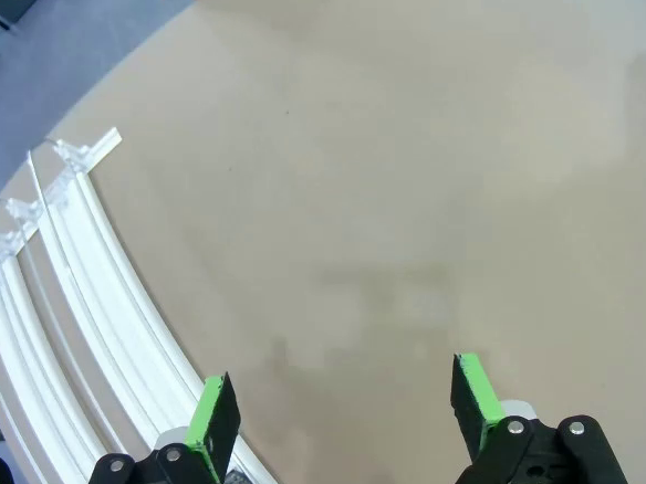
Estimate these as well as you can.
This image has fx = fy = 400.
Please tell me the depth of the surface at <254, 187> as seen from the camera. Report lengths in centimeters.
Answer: 26.8 centimeters
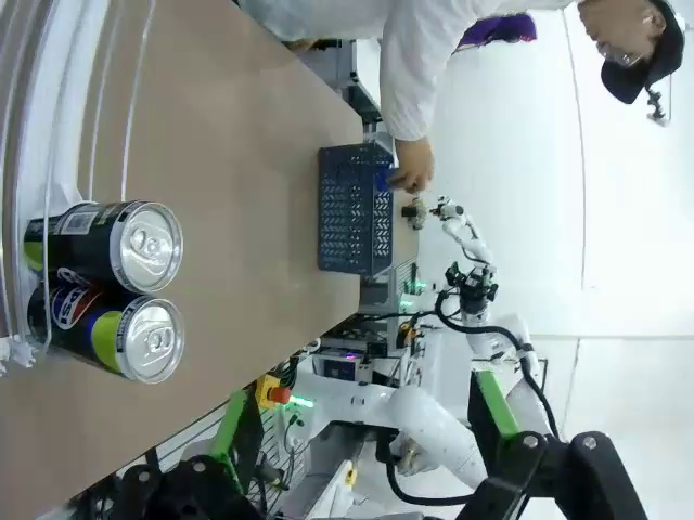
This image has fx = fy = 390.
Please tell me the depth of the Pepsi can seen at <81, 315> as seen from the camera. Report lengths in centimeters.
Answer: 21.2 centimeters
